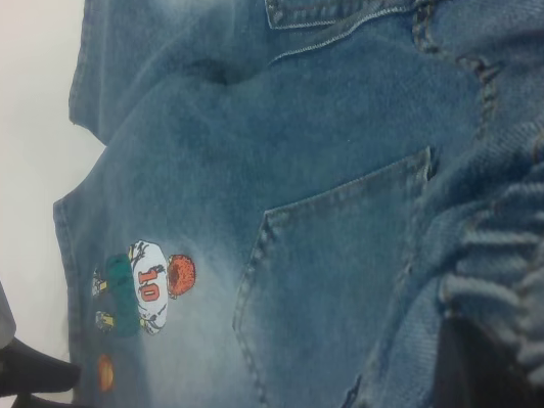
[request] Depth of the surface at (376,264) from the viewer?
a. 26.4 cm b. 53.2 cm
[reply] a
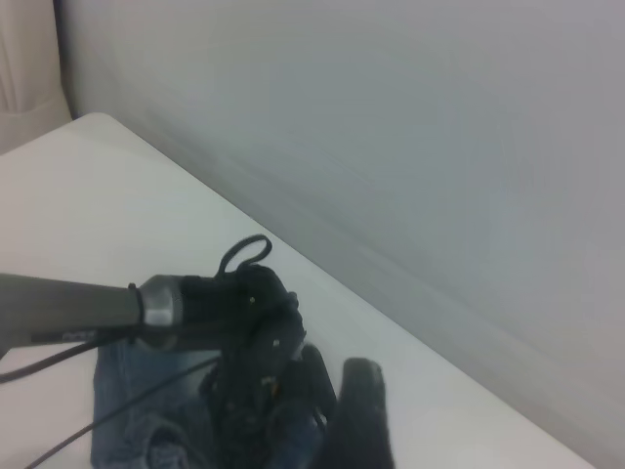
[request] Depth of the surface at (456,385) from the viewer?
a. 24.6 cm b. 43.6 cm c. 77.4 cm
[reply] c
